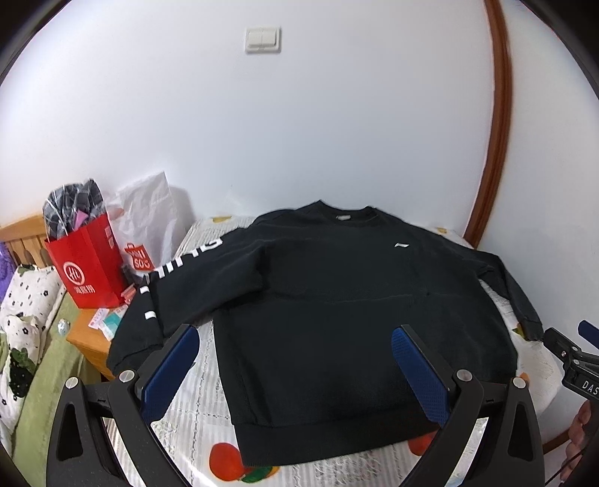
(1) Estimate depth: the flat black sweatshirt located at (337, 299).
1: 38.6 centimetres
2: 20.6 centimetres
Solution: 1
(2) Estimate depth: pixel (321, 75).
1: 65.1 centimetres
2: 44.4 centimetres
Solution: 2
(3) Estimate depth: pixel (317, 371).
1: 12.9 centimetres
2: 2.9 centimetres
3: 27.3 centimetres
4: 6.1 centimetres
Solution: 3
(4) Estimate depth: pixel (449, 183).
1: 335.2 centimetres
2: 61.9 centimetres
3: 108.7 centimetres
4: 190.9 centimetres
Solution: 2
